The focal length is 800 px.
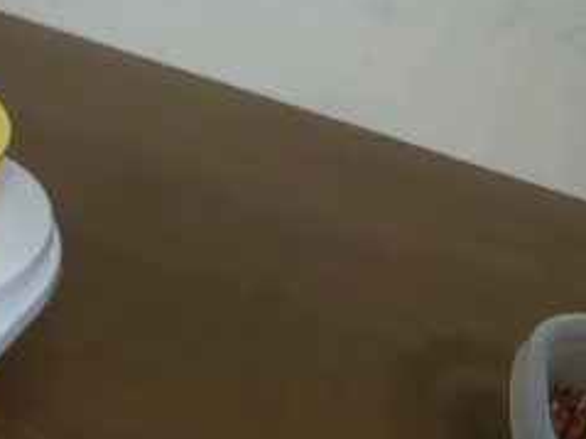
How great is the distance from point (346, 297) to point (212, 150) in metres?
0.164

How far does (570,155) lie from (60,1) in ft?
1.397

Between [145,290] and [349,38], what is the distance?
0.291m

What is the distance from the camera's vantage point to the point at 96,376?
0.344m

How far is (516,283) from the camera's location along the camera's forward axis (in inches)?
19.23

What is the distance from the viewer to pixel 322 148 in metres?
0.586

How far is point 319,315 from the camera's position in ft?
1.368

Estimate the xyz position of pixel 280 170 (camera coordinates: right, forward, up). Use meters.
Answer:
(-0.008, 0.542, 0.034)

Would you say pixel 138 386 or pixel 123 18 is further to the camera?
pixel 123 18

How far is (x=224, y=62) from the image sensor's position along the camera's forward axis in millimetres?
639

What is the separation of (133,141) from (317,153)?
0.433 ft

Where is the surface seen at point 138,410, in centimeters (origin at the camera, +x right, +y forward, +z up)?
(-6.3, 33.3, -7.9)

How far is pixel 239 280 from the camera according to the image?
1.399ft

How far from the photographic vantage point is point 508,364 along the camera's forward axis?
41.6 cm

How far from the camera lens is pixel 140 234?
442 millimetres

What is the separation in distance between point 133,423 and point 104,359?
0.039m

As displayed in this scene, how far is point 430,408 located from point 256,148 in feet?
0.819

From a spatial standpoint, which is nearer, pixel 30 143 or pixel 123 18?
pixel 30 143

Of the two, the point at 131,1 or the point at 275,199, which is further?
the point at 131,1

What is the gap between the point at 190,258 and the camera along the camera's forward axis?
432 mm

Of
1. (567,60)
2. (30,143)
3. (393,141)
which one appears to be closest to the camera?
(30,143)

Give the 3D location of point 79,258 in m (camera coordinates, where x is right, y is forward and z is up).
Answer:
(-0.108, 0.410, -0.020)

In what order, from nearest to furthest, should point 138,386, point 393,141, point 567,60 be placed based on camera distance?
point 138,386 < point 567,60 < point 393,141
